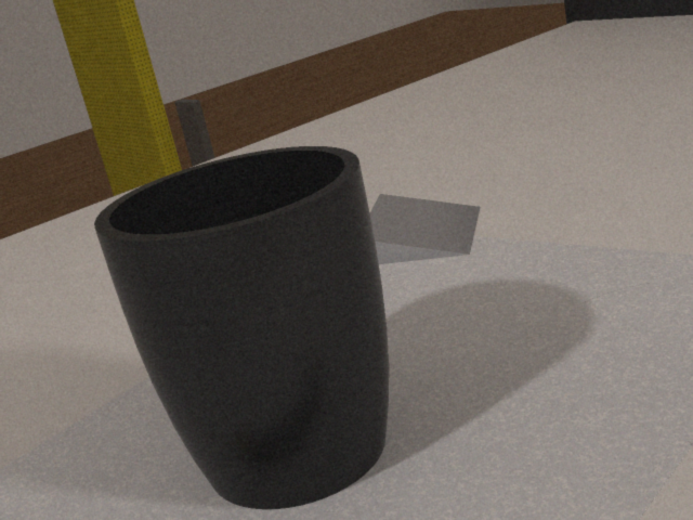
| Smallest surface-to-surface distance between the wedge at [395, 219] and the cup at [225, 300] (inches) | 5.0 |
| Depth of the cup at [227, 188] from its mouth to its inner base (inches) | 3.7 |
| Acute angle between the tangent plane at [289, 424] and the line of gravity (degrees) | 8 |
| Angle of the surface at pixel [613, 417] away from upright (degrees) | 90 |
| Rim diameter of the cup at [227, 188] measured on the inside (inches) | 2.9 |
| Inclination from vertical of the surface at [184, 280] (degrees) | 0 |
